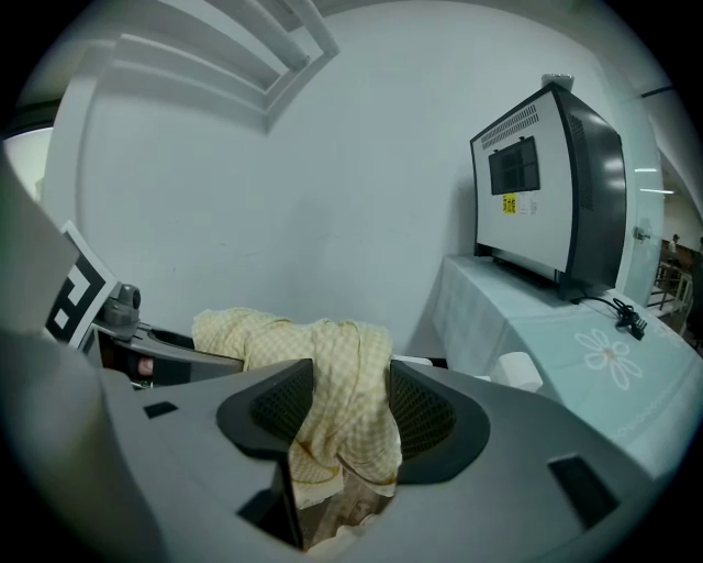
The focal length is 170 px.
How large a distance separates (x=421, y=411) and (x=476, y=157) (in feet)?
2.513

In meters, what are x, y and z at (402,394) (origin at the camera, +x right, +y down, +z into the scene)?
(0.032, 0.070, 0.087)

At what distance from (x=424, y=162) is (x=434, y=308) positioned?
72.8cm

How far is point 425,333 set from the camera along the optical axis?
35.31 inches

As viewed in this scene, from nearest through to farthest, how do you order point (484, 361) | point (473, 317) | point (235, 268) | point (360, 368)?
point (360, 368) → point (484, 361) → point (473, 317) → point (235, 268)

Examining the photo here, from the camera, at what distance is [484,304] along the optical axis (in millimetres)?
331

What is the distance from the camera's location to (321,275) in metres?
0.981

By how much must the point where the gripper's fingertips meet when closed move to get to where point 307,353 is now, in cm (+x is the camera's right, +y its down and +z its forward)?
(-2.5, 0.1, 0.8)

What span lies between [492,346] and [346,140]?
3.232ft

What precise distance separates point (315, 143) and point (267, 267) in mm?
739

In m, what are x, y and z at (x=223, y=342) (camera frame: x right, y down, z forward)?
(-0.120, 0.059, 0.129)

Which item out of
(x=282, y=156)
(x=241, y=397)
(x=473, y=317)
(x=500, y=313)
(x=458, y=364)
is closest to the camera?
(x=241, y=397)

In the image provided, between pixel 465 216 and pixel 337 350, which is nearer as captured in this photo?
pixel 337 350

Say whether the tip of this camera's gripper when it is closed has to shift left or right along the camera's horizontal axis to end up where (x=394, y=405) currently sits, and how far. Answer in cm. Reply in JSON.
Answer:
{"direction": "right", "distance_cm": 3.7}

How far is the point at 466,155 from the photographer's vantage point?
548 millimetres

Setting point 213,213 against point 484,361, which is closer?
point 484,361

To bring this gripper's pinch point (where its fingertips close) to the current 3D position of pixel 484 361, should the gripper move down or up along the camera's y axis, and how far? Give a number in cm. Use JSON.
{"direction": "down", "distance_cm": 13.1}

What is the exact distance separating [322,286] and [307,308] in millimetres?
220

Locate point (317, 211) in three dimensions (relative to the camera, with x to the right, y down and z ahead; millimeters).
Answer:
(-179, -372, 855)

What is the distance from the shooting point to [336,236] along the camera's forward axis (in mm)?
873

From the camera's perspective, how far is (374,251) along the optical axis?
0.838 m

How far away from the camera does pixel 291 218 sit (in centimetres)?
91.3

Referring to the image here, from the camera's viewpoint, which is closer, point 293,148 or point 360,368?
point 360,368

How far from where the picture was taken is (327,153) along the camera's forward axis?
0.730m

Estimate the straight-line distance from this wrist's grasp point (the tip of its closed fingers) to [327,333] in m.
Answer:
0.019

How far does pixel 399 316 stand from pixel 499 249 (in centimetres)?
61.1

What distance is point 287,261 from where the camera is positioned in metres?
1.022
